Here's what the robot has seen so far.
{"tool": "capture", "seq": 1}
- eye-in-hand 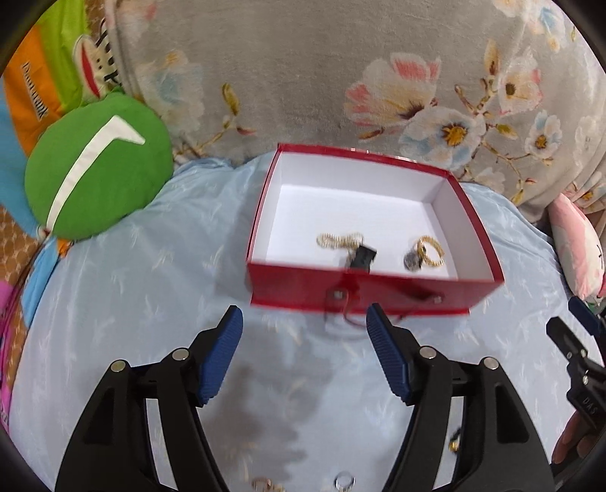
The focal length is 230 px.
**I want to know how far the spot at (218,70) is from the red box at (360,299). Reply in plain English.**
Somewhere around 437 mm.

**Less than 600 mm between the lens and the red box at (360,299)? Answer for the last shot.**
Yes.

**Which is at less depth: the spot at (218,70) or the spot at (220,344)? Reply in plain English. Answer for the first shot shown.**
The spot at (220,344) is closest.

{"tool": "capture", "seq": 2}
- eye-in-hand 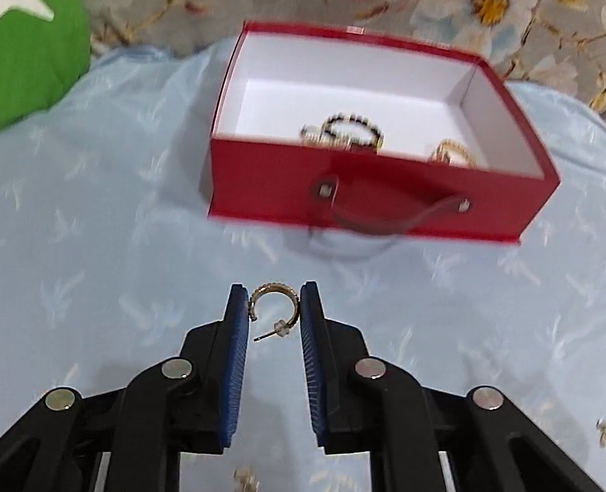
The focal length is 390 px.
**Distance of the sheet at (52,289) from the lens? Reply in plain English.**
The depth is 264 mm.

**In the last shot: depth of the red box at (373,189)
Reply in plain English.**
Its depth is about 316 mm.

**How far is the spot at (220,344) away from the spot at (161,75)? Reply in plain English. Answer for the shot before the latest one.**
Close to 499 mm.

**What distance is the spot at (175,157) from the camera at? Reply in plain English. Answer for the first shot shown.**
468 mm from the camera.

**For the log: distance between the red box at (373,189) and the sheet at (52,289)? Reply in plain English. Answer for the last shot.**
Roughly 277 mm in a straight line.

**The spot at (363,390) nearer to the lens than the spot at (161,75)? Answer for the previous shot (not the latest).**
Yes.

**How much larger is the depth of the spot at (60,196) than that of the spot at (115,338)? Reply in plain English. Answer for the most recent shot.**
Close to 76 mm.

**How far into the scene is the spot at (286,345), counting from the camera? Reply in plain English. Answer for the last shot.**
Around 273 mm.

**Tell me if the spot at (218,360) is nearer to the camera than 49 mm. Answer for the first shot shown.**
No.

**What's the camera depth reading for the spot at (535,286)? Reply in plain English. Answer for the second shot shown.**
It's roughly 339 mm from the lens.

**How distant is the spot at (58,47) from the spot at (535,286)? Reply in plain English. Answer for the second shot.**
It comes to 669 mm.

